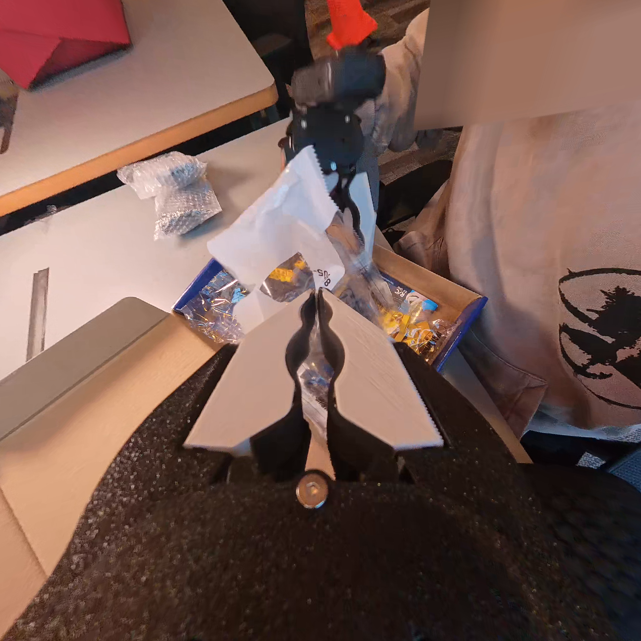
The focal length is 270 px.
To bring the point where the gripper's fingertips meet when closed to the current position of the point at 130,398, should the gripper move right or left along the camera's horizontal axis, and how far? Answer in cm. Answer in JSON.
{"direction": "left", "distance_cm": 21.6}

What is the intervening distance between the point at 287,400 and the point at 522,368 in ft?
1.135

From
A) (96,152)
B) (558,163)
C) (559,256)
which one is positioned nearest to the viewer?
(558,163)

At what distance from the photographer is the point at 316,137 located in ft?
0.837

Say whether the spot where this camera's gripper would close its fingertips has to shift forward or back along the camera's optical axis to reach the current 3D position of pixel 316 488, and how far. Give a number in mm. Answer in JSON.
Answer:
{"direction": "back", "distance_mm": 100}

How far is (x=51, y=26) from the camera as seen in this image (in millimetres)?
603

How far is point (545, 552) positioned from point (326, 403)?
0.257 meters

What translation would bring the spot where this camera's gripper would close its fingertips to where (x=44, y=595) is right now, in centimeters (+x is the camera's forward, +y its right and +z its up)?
(-10.9, -4.5, -5.9)

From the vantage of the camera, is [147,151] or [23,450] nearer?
[23,450]

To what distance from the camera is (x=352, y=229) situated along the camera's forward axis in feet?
0.990

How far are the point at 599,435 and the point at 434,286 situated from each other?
0.910 ft

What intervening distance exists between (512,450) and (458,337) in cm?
14.0

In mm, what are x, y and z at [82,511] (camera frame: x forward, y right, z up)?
(249, -220, -177)

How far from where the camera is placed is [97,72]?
670 millimetres

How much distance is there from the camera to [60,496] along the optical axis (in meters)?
0.254

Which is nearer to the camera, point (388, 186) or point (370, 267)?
point (370, 267)

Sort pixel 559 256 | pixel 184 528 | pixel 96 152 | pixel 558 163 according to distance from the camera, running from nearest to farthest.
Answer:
pixel 184 528 < pixel 558 163 < pixel 559 256 < pixel 96 152

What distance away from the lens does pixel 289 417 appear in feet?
0.231

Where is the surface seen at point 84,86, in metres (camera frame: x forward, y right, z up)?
(0.651, -0.572, 0.566)

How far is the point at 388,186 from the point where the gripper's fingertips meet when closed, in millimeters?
489

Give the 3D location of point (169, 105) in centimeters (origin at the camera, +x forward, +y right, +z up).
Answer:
(55.7, -31.3, 44.6)

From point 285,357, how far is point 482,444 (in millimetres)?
59

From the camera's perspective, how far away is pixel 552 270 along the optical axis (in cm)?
25.9

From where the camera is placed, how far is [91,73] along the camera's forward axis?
67.2cm

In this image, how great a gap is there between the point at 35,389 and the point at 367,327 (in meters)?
0.376

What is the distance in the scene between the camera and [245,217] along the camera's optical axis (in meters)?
0.156

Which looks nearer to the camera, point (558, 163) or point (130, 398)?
point (558, 163)
